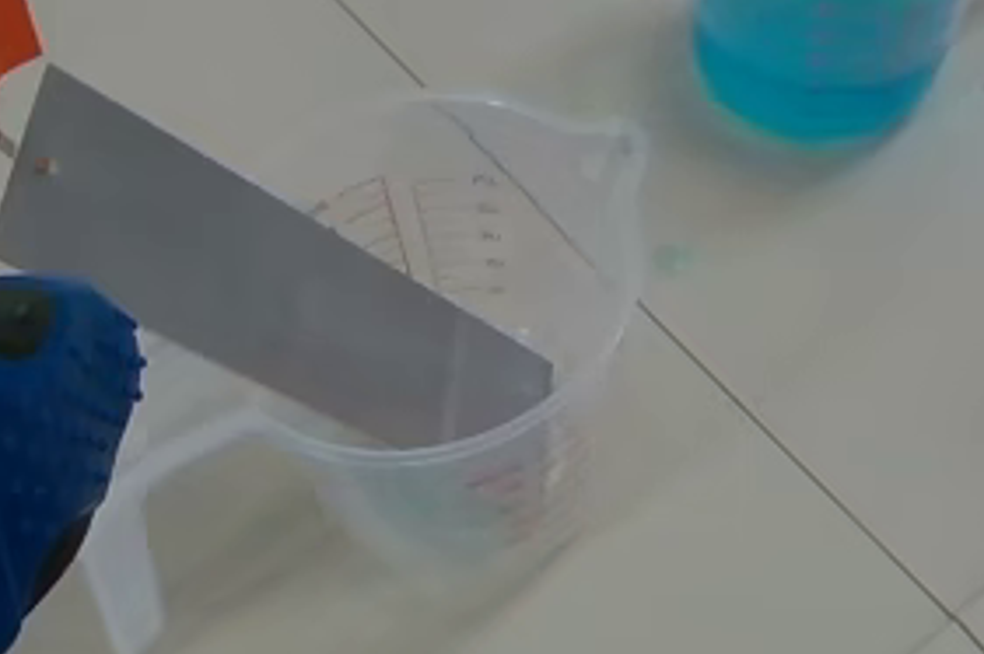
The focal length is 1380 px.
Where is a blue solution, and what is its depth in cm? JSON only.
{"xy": [824, 40], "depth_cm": 37.5}
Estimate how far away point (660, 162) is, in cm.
41.4
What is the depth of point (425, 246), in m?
0.35
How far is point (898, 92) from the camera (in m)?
0.40
